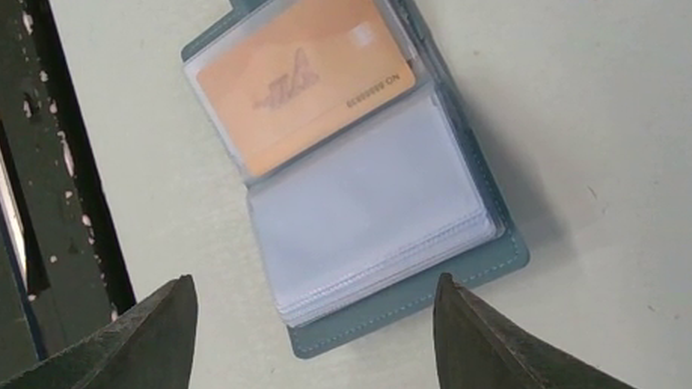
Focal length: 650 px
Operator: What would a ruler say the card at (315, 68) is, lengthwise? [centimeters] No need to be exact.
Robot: 9
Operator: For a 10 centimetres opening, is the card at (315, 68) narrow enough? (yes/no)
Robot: Yes
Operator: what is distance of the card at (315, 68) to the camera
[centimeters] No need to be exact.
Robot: 27
